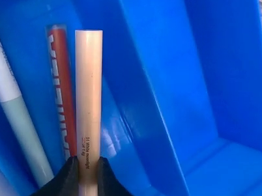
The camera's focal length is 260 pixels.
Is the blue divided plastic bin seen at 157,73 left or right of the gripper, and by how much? right: 5.2 cm
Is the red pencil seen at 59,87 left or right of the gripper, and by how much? left: 1.9 cm
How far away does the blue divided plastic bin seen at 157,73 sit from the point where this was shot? 19.9 cm
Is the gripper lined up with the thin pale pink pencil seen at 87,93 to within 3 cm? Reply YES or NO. NO
